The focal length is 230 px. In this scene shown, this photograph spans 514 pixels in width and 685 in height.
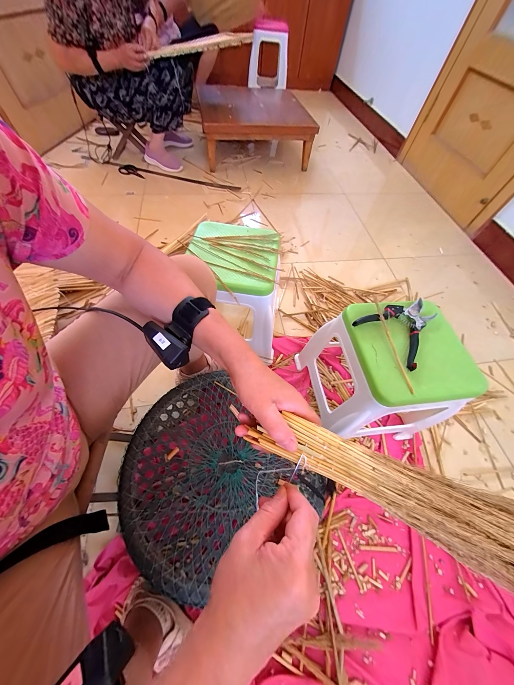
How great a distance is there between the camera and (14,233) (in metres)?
0.184

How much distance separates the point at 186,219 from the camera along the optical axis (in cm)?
128.4

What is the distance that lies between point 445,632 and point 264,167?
2.084 meters

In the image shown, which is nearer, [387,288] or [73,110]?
[387,288]

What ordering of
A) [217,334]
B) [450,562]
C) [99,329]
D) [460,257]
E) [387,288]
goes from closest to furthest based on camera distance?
[217,334] < [99,329] < [450,562] < [387,288] < [460,257]

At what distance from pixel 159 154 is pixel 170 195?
0.408 m

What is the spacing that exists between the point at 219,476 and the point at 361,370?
0.345 m

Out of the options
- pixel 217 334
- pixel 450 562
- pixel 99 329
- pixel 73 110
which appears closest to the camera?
pixel 217 334

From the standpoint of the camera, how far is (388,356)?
0.470 m

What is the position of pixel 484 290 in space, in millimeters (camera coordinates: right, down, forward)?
(1032, -234, 1050)

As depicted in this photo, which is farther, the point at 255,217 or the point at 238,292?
the point at 255,217

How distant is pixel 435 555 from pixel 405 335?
22.03 inches

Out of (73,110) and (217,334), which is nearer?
(217,334)

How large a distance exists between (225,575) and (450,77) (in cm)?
234.1

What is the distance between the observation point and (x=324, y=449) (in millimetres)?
230

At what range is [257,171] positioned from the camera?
151.6 cm

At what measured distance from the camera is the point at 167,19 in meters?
1.612

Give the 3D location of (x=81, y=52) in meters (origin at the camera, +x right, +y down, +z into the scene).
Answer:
(-0.807, -1.329, 1.063)

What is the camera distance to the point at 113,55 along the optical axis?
3.518 feet

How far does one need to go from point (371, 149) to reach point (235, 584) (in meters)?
2.485

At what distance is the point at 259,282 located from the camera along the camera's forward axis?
0.559 meters

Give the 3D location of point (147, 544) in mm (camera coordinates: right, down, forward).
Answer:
(-171, 317, 362)

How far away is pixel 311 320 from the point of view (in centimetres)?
91.3
